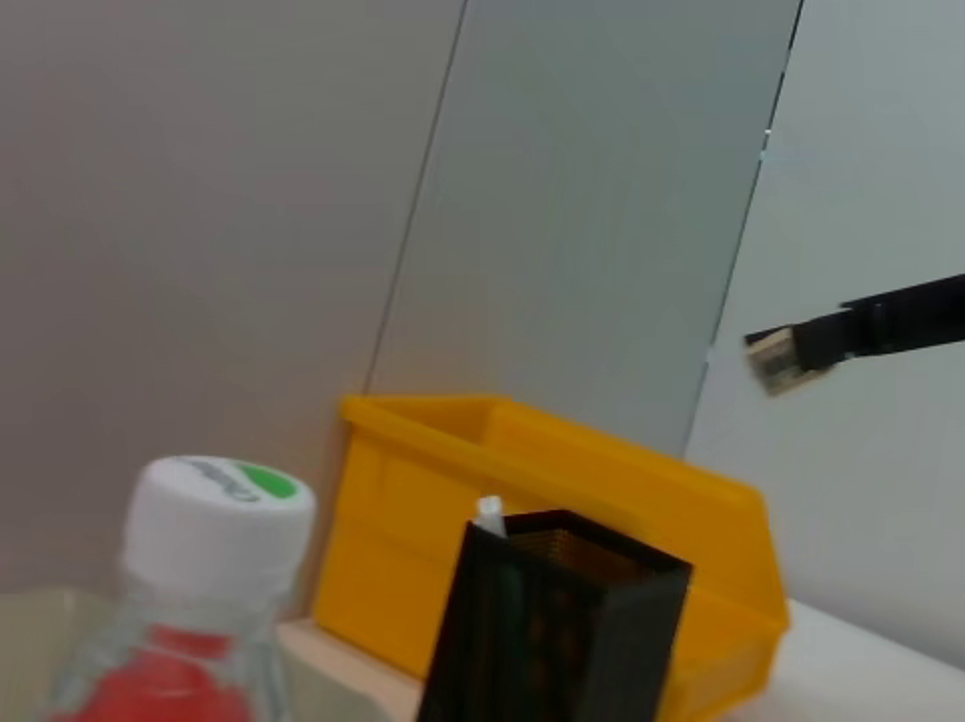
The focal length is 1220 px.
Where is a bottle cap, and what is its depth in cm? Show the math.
Position in the image: (221, 527)
Edges: (131, 512), (306, 546)
Size in the image = sqrt((306 - 131)^2 + (546 - 512)^2) = 178 px
True size ≈ 3.1 cm
Distance from the camera = focal length * true size / size in the image = 1220 * 3.1 / 178 = 21.2 cm
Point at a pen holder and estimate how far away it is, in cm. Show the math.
Position in the image: (563, 613)
Edges: (447, 605), (669, 659)
Size in the image = sqrt((669 - 447)^2 + (659 - 605)^2) = 228 px
True size ≈ 9.4 cm
Distance from the camera = focal length * true size / size in the image = 1220 * 9.4 / 228 = 50.3 cm
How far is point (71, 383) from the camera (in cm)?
49.4
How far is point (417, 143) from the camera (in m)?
0.636
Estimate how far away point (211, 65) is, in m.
0.516
